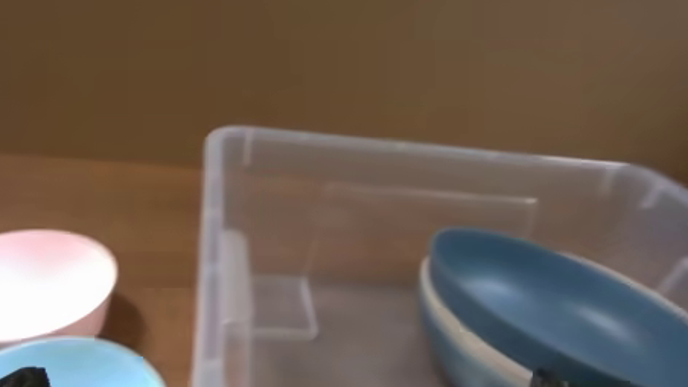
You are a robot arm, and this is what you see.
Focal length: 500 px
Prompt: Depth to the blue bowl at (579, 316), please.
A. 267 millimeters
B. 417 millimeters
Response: B

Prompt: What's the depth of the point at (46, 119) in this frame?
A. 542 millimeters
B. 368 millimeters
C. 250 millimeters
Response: A

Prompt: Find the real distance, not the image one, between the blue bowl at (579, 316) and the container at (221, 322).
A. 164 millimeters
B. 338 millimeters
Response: B

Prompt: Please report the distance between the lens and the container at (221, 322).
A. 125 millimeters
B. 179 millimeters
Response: B

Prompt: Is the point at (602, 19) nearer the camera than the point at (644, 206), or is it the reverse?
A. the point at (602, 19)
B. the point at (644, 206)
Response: B

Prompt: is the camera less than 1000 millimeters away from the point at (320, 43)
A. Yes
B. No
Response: A

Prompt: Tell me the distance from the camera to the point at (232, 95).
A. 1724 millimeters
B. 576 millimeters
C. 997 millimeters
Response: B

